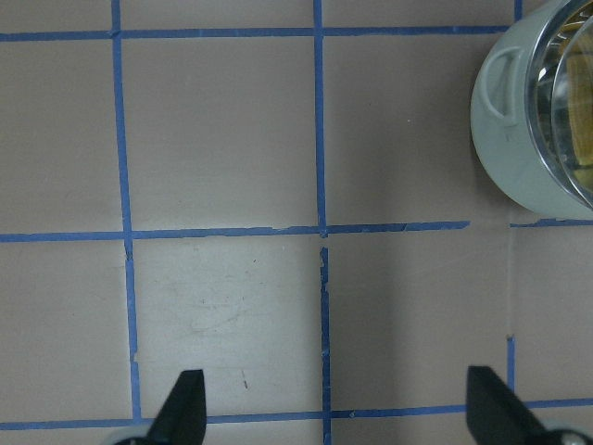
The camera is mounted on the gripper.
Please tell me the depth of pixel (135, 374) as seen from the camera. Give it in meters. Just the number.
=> 0.535
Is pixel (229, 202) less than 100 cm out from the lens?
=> yes
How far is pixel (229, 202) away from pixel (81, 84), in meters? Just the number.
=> 0.224
